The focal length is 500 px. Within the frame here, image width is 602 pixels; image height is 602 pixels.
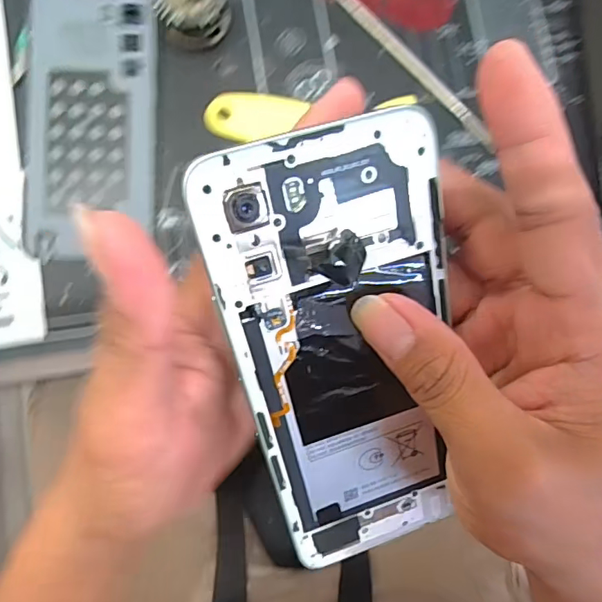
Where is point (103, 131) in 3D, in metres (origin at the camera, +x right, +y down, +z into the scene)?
(-0.113, -0.096, 0.295)

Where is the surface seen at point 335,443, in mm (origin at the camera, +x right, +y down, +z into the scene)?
(13, 53, 182)

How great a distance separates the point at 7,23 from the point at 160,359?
27.9 cm

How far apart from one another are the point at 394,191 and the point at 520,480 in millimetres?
92

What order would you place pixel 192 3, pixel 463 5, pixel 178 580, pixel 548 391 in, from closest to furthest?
pixel 548 391
pixel 192 3
pixel 463 5
pixel 178 580

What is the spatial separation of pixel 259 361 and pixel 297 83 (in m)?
0.219

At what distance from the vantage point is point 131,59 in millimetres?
302

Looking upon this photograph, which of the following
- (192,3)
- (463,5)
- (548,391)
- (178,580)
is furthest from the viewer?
(178,580)

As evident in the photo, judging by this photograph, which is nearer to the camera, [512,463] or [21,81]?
[512,463]

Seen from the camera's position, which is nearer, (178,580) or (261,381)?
(261,381)

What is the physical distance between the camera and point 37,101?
296mm

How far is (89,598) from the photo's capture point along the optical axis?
0.647 feet

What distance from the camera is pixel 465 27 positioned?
332 millimetres

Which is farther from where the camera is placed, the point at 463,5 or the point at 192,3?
the point at 463,5

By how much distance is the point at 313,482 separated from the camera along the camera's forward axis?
185mm

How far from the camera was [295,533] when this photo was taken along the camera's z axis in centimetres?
19.1

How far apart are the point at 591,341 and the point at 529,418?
2.8cm

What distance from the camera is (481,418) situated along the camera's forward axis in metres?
0.144

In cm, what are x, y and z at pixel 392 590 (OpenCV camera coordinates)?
(8.1, 25.7, 42.3)

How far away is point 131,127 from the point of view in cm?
29.7

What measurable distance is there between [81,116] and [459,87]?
229 mm

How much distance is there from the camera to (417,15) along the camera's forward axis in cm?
33.1
